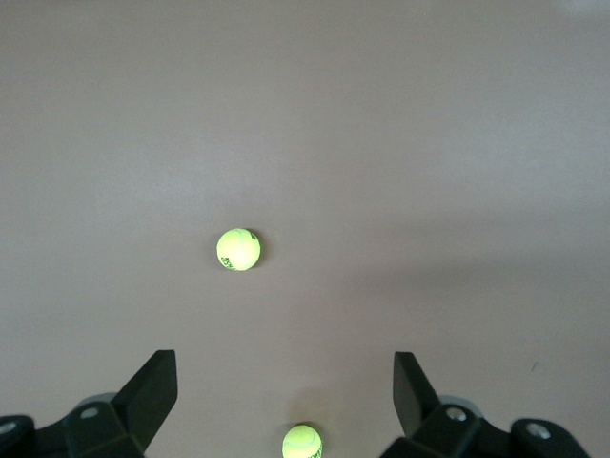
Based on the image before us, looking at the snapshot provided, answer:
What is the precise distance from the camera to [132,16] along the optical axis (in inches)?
23.43

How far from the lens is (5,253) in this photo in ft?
2.105

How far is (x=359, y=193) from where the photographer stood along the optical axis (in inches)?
24.28

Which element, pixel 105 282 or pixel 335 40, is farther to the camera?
pixel 105 282

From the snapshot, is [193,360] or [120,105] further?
[193,360]

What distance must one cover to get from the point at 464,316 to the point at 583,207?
0.875 feet

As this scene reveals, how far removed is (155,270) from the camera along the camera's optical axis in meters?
0.639

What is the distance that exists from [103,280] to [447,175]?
617 mm

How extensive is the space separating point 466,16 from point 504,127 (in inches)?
7.32

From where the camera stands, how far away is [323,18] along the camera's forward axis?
0.588 meters

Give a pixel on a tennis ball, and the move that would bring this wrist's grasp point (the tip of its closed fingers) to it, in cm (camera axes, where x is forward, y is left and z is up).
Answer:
(302,443), offset (45.1, -0.1, -29.0)

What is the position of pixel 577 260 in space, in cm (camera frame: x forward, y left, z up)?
(62.0, -45.6, -4.7)

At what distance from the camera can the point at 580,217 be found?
61.2cm

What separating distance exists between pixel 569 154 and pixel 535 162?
0.187 feet

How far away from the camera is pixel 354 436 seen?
2.179 feet

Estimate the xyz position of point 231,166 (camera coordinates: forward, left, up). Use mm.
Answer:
(617, 128, 111)

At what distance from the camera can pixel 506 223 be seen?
61.6 cm

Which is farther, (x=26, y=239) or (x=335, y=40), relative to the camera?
(x=26, y=239)
